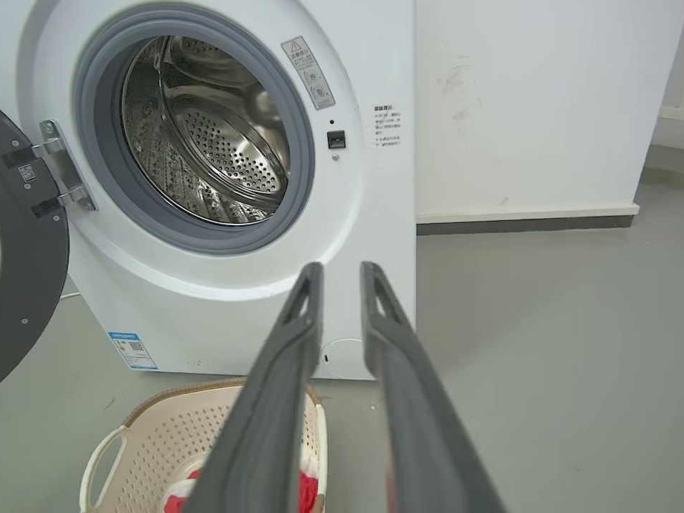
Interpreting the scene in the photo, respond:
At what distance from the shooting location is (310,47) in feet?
1.276

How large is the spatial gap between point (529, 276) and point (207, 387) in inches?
31.35

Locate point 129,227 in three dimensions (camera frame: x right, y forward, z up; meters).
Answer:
(-0.347, 0.565, 0.047)

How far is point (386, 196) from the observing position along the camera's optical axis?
45.8 cm

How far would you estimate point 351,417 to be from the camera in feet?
2.134

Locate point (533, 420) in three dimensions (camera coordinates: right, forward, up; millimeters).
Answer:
(326, 606, -281)

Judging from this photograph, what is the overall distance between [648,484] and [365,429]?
1.393 feet

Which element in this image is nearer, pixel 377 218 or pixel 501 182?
pixel 377 218

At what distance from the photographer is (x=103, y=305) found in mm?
648

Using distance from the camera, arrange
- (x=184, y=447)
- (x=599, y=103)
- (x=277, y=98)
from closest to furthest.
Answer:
(x=277, y=98), (x=184, y=447), (x=599, y=103)

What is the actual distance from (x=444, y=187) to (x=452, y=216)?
96mm

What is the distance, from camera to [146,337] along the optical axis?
684mm

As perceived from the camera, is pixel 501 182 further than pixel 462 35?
Yes

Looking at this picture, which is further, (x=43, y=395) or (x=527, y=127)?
(x=527, y=127)

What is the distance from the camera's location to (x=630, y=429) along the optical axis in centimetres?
56.9

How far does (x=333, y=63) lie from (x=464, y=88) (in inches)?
25.11

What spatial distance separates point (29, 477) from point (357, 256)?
2.348 feet

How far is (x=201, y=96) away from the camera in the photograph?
794mm

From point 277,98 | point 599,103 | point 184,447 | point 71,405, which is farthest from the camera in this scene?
point 599,103

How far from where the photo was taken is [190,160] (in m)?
0.862

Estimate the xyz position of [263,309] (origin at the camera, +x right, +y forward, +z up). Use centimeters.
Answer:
(-13.4, 59.8, -8.9)

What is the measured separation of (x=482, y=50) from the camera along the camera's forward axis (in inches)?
33.43

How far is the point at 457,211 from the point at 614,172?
428mm
